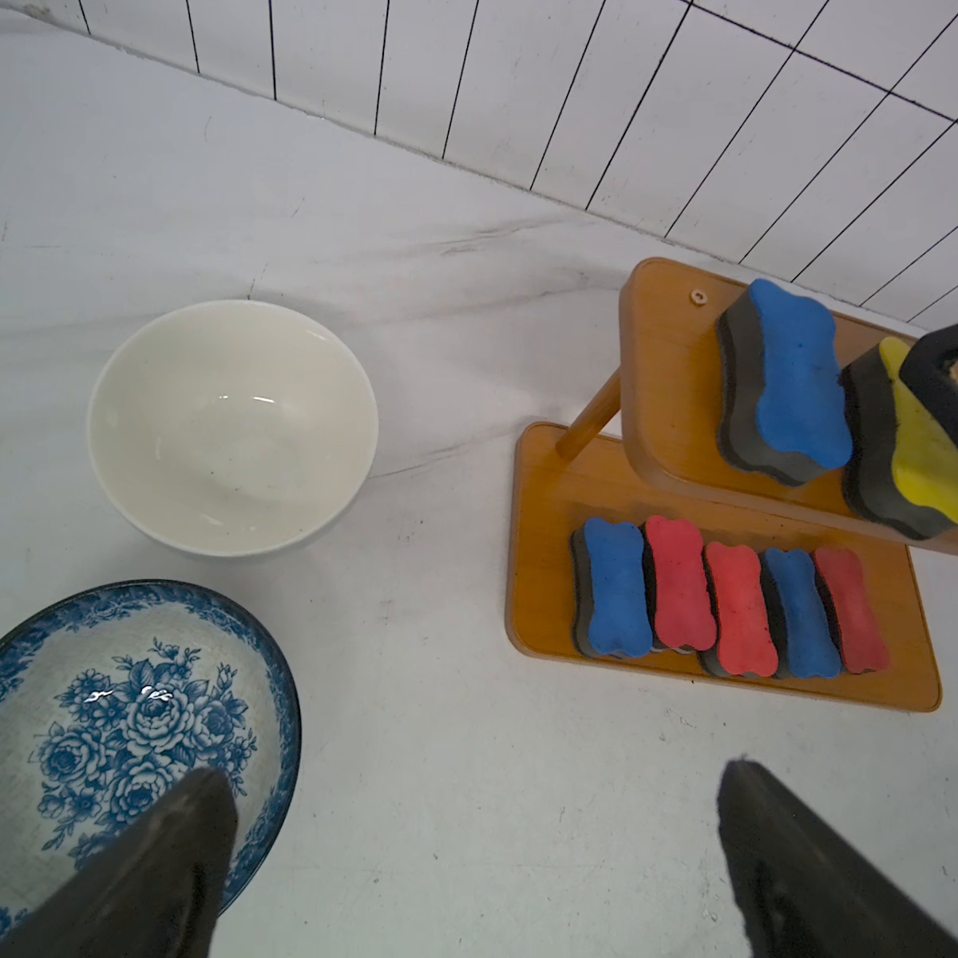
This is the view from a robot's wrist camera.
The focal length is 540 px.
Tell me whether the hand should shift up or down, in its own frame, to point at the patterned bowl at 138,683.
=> down
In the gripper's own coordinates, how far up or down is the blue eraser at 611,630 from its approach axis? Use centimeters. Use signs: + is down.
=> 10.1
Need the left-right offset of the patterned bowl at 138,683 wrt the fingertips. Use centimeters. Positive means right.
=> -13.9
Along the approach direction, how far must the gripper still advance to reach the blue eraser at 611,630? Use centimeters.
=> 15.3
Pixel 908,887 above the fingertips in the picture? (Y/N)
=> N
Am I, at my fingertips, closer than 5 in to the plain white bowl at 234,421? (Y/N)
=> N
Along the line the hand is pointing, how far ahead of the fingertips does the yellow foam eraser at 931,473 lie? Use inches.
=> 3.6
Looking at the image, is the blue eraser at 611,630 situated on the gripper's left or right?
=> right
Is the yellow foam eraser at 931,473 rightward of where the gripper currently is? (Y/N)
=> Y
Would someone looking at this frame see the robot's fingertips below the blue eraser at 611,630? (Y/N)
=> Y
